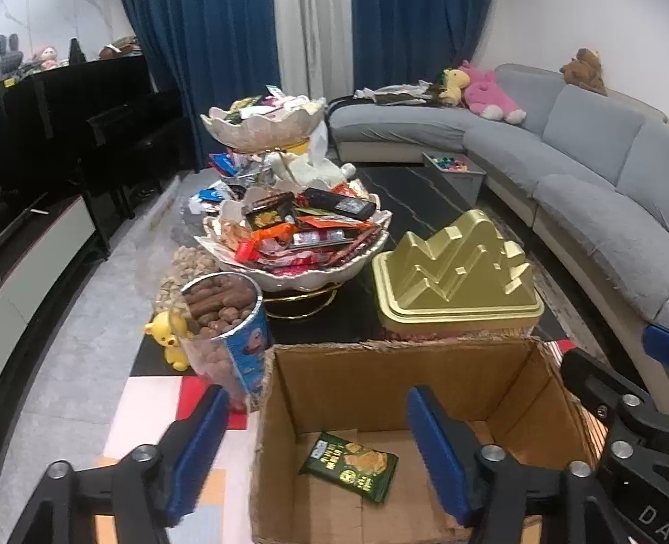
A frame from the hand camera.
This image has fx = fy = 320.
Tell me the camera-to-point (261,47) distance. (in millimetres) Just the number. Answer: 1859
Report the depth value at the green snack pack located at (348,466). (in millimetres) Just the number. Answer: 266
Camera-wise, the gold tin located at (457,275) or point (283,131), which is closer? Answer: gold tin located at (457,275)
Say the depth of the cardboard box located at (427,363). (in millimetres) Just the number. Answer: 244
